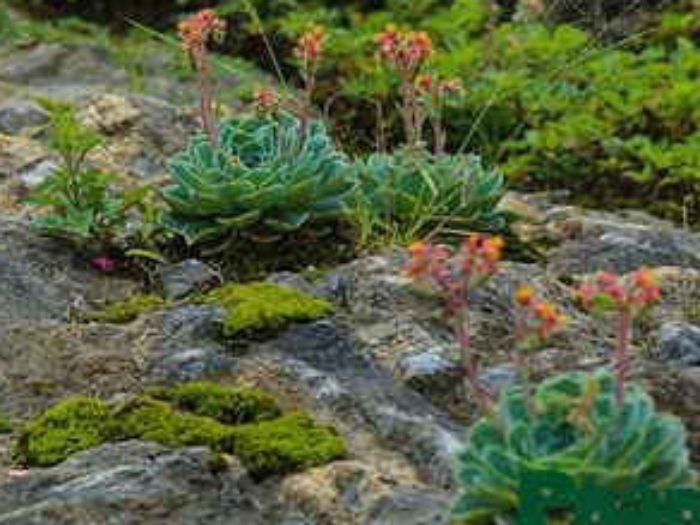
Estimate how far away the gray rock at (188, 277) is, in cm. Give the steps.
Opposite edges: (161, 292), (216, 271)
Actual size: about 15.6 cm
Size in pixels = sqrt((216 - 161)^2 + (292 - 271)^2) = 59 px
Focal length: about 1800 px
Distance = focal length * actual size / size in pixels = 1800 * 15.6 / 59 = 475.9 cm
